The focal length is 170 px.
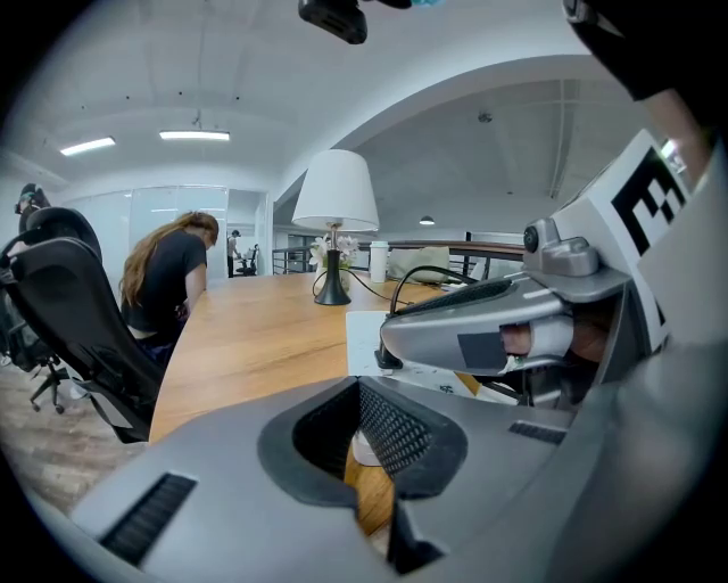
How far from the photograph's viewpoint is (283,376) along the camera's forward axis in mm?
161

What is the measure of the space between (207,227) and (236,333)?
2.293ft

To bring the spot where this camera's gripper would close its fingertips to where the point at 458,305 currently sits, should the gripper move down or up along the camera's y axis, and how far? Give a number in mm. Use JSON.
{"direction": "up", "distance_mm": 46}

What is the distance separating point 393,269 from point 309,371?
2.596 feet

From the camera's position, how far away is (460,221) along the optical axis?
15.836 ft

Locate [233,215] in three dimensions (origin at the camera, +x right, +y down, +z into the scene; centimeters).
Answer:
(-333.3, -198.7, 365.3)

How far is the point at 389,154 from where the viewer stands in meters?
2.898

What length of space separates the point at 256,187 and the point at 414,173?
11.897 ft

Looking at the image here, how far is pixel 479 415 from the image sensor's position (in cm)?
5.0

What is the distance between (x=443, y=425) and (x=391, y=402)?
26 millimetres

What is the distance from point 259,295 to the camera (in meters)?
0.466

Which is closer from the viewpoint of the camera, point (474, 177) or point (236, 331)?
point (236, 331)

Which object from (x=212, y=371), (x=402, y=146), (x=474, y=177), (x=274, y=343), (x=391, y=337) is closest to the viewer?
(x=391, y=337)

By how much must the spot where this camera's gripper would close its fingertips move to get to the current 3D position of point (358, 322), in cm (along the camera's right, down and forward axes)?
(-1.2, -0.9, 13.0)

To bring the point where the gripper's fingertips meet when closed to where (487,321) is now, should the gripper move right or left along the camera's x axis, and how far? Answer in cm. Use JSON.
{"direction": "right", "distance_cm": 4.3}

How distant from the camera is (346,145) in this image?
1595mm

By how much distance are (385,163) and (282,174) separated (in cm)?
229.7

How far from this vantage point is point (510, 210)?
11.658 feet

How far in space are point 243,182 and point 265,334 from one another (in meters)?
4.380

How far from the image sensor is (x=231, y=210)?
353.3cm

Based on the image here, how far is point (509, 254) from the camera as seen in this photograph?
655 mm

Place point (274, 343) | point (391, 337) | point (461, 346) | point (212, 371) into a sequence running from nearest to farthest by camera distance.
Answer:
point (461, 346), point (391, 337), point (212, 371), point (274, 343)

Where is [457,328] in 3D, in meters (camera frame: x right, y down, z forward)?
(0.043, 0.016, 0.070)

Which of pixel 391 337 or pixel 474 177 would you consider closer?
pixel 391 337

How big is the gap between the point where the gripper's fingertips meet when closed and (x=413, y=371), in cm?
4.0

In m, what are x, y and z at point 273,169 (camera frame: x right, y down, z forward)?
(-2.040, -2.848, 3.221)
